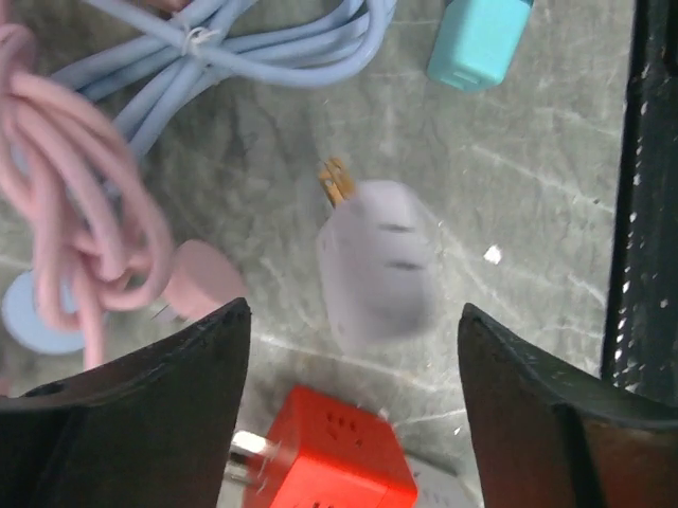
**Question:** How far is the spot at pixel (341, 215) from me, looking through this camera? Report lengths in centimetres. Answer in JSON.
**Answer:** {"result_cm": 21.3}

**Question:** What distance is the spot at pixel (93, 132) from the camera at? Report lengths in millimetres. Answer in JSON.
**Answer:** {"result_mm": 160}

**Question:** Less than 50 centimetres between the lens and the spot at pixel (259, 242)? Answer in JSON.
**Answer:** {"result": true}

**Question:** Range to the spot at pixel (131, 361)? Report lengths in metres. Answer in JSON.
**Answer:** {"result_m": 0.096}

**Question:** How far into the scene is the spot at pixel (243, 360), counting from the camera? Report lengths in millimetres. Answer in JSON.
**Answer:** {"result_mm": 141}

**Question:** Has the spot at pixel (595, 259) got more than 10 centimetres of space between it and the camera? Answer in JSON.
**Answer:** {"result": true}

